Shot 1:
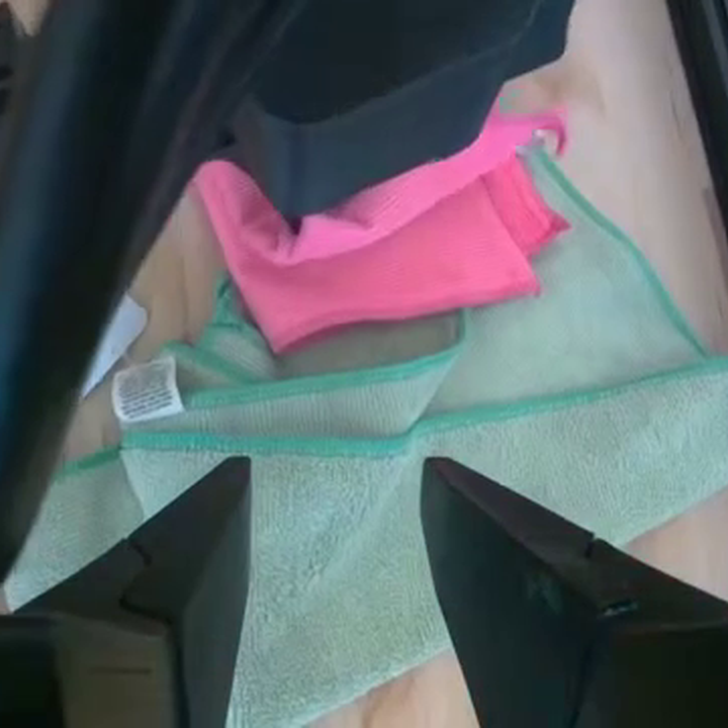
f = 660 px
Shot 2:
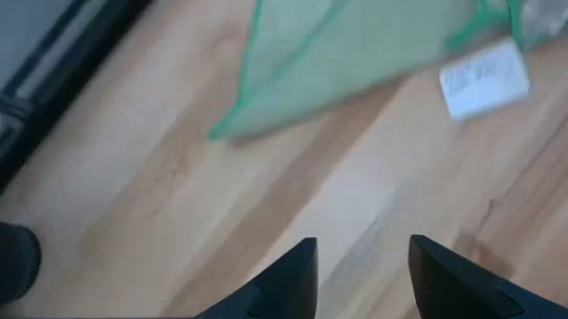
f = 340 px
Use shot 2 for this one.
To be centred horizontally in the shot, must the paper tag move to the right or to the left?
Left
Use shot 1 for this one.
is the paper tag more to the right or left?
Left
